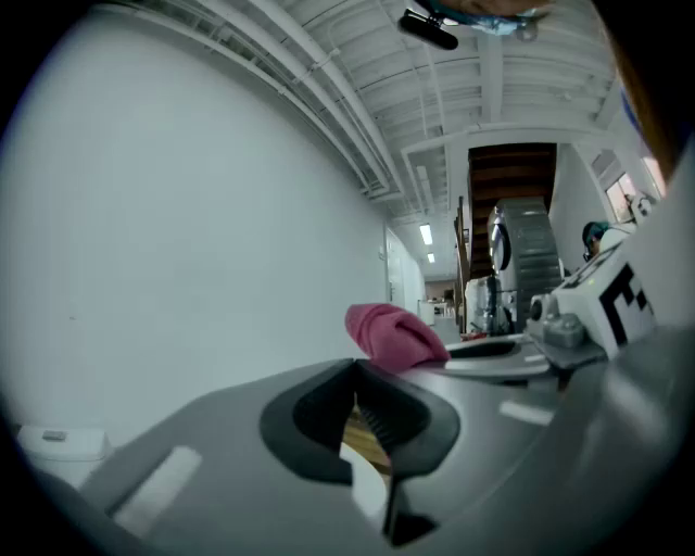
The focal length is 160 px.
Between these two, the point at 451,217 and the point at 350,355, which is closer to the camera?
the point at 350,355

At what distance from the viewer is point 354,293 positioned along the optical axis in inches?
66.54

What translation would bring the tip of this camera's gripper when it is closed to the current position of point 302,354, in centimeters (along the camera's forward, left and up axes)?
(90.8, 32.8, -47.0)

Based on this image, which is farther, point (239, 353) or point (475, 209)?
point (475, 209)

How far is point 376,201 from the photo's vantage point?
2.35 metres

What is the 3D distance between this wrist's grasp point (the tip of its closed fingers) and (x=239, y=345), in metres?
0.84

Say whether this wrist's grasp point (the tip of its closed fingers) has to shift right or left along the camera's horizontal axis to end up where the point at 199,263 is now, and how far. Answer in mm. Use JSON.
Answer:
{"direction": "left", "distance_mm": 666}

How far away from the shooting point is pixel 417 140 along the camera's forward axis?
1579mm

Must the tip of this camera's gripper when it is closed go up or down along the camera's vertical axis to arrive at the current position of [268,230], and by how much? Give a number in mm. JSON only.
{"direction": "up", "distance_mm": 329}

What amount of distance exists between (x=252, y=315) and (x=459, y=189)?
307.9cm

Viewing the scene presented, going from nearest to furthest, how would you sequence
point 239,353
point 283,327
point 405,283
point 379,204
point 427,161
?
point 239,353, point 283,327, point 427,161, point 379,204, point 405,283

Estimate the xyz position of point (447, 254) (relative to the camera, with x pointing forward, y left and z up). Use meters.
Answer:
(4.531, -2.974, 0.678)

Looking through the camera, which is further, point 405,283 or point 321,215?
point 405,283

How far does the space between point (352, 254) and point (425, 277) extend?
448.2 centimetres

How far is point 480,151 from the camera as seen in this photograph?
138.7cm

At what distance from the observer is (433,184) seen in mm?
2352

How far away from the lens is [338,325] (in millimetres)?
1394

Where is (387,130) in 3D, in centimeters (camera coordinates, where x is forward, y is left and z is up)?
(150.2, -42.9, 169.6)

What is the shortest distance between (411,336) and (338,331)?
1.35m

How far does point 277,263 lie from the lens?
0.94 meters

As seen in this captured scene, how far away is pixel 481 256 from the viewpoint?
2.50 meters

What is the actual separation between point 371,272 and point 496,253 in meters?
1.54

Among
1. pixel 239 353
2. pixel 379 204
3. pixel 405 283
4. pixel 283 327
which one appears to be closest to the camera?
pixel 239 353

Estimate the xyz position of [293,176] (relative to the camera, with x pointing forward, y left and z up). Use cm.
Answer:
(108.9, 42.5, 76.0)

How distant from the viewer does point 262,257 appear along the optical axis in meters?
0.85

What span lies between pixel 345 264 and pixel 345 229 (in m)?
0.37

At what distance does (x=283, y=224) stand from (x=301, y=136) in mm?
921
